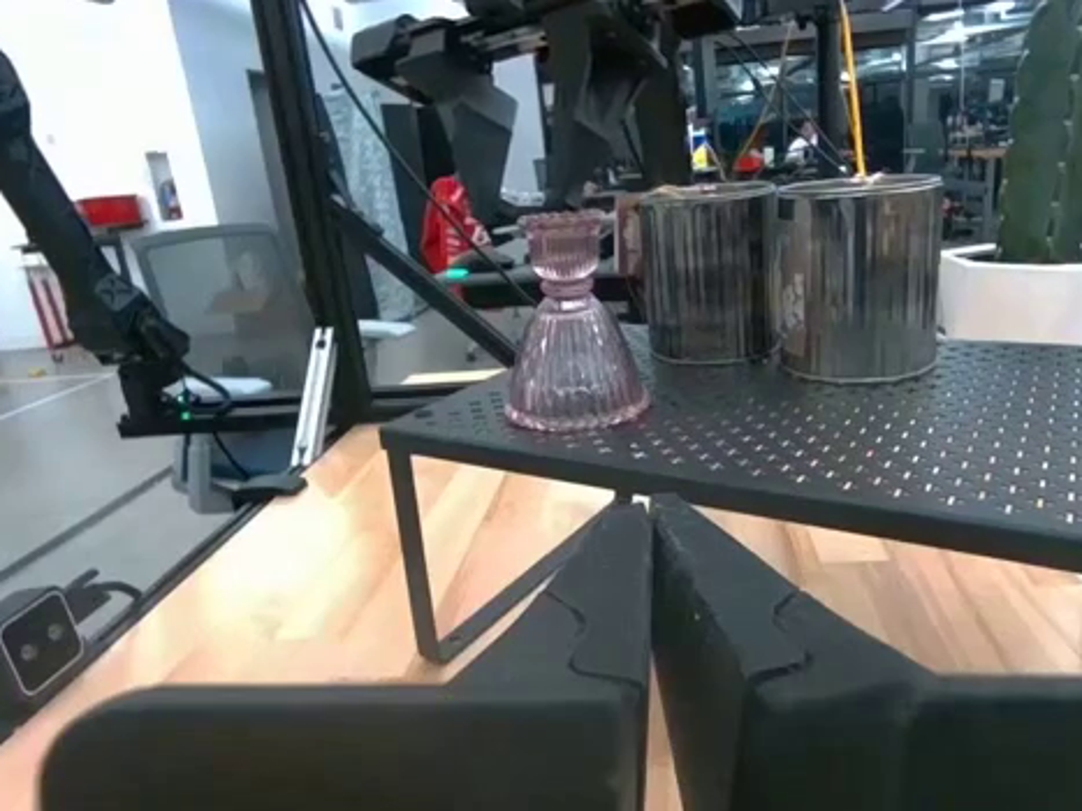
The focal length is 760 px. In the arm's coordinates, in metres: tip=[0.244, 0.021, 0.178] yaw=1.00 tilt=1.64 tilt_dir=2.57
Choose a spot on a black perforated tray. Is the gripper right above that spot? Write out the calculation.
Black perforated tray: pixel (1025, 455)
Where the gripper would land: below the picture
Offset right in the picture ~ 0.142 m
Offset up in the picture ~ 0.147 m
Picture right, in the arm's axes = (cos(yaw), sin(yaw)) = (cos(1.00), sin(1.00)) = (0.540, 0.841)
Picture up, in the arm's axes = (-sin(yaw), cos(yaw)) = (-0.841, 0.540)
Move = offset right * picture right + offset up * picture up = 0.142 * (0.540, 0.841) + 0.147 * (-0.841, 0.540) = (-0.047, 0.199) m
New position = tip + move = (0.244, 0.021) + (-0.047, 0.199) = (0.197, 0.220) m
Length of the move = sqrt((-0.047)**2 + 0.199**2) = 0.204 m
Lined up (within 0.02 m)? 0.204 >= 0.02, so no
